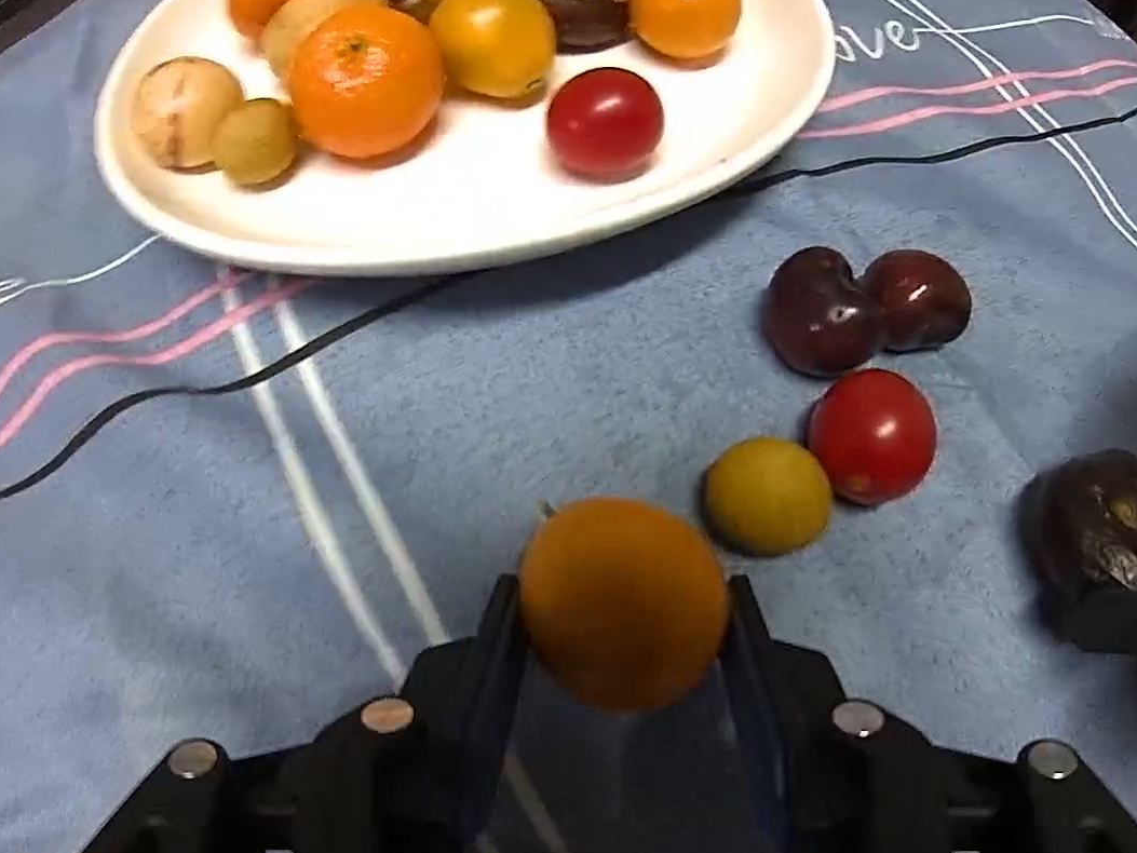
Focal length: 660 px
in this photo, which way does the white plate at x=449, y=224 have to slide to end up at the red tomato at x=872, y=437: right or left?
right
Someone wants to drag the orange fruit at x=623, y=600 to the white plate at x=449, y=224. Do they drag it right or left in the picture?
left
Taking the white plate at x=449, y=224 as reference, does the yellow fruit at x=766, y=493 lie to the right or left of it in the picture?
right
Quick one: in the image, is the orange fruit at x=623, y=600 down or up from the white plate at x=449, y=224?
down
